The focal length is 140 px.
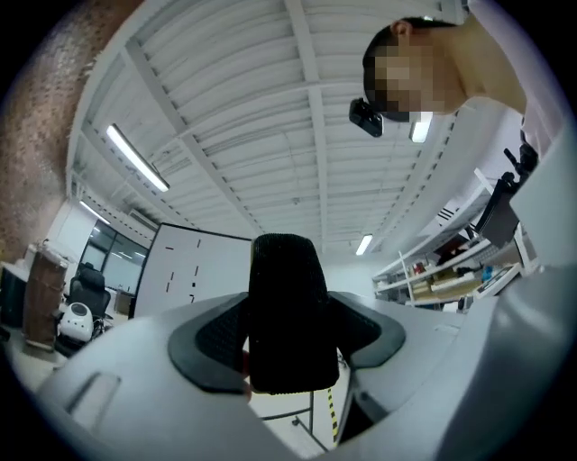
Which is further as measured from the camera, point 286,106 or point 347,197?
point 347,197

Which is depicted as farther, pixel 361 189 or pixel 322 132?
pixel 361 189

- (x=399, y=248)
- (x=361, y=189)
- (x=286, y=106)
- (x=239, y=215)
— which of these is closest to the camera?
(x=286, y=106)

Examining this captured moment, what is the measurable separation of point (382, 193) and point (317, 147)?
159.6 cm

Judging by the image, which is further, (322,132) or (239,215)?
(239,215)

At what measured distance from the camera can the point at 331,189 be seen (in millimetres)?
2136

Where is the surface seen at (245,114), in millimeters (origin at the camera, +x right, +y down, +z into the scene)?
(-457, -1224, 1177)

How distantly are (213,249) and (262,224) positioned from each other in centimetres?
224.7

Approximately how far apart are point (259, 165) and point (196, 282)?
1605 millimetres

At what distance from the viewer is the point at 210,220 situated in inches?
116.10

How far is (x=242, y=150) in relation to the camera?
1564 millimetres

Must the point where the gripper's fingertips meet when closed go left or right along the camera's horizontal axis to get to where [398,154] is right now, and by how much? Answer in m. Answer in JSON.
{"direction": "right", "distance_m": 1.522}

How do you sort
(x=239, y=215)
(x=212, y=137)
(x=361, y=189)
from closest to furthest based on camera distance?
(x=212, y=137) < (x=361, y=189) < (x=239, y=215)

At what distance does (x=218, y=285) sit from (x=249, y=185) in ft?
5.518

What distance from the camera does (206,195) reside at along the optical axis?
224.9cm

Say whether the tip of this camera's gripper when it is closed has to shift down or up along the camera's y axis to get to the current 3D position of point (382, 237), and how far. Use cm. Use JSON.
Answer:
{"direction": "down", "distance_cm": 21.2}

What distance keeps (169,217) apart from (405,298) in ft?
20.705

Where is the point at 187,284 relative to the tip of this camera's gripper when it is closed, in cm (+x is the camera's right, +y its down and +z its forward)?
(-64.0, 30.8, 59.6)

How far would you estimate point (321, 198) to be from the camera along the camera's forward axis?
209.3cm

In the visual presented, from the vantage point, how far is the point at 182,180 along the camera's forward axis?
1898mm

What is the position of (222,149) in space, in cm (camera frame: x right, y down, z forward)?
(-85.4, -102.7, 151.6)

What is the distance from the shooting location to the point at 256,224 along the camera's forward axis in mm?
3020

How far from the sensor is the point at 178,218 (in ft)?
9.002

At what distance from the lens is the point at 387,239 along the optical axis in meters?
3.681

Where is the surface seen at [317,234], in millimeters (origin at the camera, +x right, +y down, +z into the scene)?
(774, 174, 3487)

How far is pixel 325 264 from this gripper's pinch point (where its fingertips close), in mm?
4296

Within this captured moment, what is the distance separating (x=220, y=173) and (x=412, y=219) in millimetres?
4169
